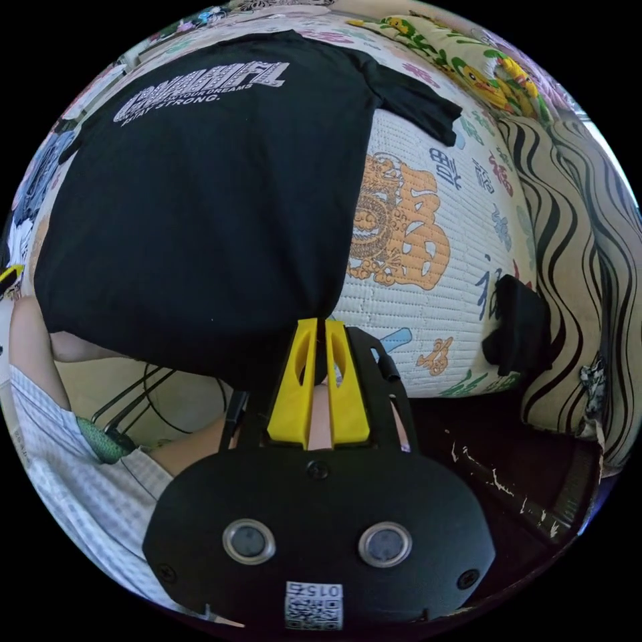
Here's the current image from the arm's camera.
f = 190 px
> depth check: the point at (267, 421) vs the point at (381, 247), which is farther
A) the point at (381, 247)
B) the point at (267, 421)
A
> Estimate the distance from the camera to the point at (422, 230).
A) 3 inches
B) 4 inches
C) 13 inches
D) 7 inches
D
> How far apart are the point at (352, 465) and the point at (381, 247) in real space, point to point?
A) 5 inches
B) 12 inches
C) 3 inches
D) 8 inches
D
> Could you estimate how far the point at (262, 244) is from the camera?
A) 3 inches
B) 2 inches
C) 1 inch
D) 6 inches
D
